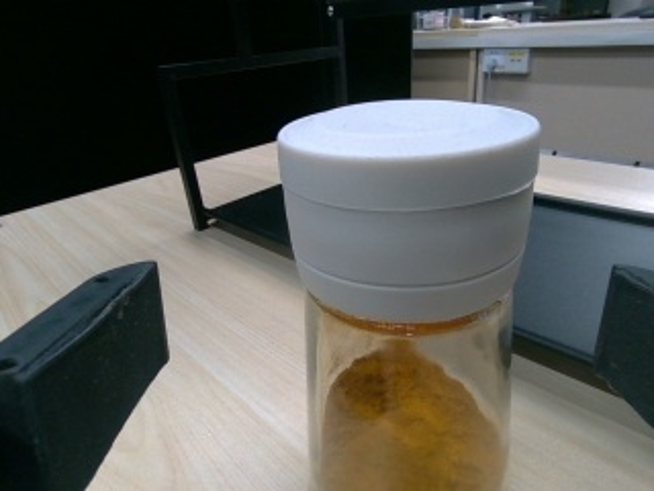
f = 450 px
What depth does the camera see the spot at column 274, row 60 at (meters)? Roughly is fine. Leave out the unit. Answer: 0.48
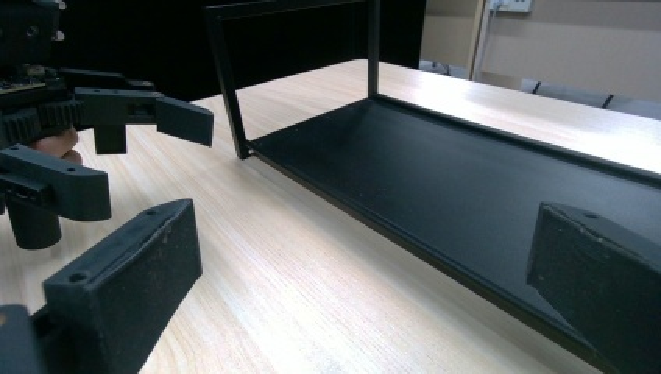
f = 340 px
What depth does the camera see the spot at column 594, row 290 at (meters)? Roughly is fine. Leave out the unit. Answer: 0.07
